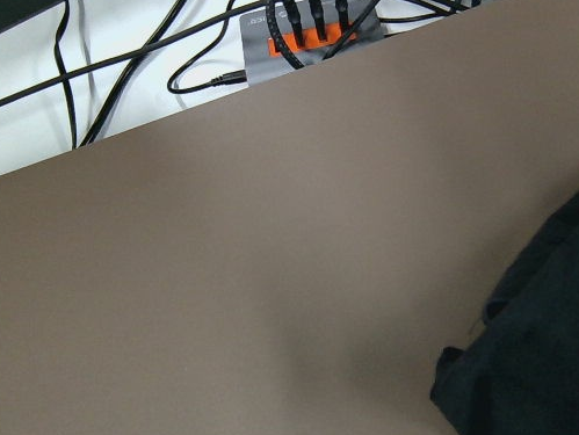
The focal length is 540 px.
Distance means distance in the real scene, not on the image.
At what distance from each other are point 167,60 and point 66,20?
0.098 metres

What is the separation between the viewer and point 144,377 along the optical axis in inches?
10.58

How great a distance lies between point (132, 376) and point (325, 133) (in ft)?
0.518

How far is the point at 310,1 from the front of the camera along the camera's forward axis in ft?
1.137

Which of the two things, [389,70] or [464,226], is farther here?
[389,70]

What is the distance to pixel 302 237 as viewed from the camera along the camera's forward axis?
0.908ft

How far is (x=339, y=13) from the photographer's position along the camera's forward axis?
0.352 m

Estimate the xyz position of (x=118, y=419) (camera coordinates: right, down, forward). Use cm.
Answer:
(-8.2, 9.7, 26.5)

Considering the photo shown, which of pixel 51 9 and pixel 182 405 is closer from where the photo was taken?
pixel 182 405

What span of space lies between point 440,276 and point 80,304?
184mm

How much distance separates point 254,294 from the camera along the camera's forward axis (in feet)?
0.892

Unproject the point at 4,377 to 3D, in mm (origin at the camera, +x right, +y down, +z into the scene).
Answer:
(-145, 81, 282)

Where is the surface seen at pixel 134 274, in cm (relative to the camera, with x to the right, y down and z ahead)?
(-8.1, 3.0, 28.7)

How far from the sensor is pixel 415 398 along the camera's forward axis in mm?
243

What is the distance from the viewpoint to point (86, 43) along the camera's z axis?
43.7cm

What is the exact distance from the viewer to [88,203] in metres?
0.305

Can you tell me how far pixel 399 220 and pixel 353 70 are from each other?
93 millimetres

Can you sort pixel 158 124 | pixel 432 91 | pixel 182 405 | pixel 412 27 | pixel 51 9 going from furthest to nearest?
pixel 51 9, pixel 412 27, pixel 158 124, pixel 432 91, pixel 182 405

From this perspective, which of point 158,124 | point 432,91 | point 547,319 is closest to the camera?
point 547,319

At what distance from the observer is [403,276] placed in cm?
26.0

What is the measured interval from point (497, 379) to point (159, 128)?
22.0cm

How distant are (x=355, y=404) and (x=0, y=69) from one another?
38.7cm

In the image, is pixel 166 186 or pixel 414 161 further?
pixel 166 186
